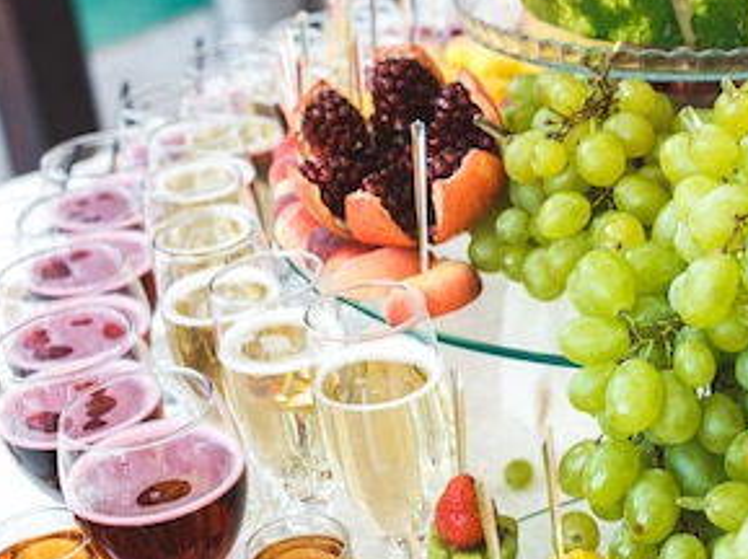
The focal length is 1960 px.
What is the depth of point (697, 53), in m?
0.98
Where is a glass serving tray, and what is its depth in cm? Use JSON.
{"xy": [661, 63], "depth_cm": 98.1}
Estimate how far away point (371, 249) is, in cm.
99.4
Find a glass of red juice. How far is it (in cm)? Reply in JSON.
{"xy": [154, 474], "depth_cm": 90.2}
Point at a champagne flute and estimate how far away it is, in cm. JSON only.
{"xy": [273, 368], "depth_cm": 93.9}
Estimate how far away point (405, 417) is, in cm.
88.6
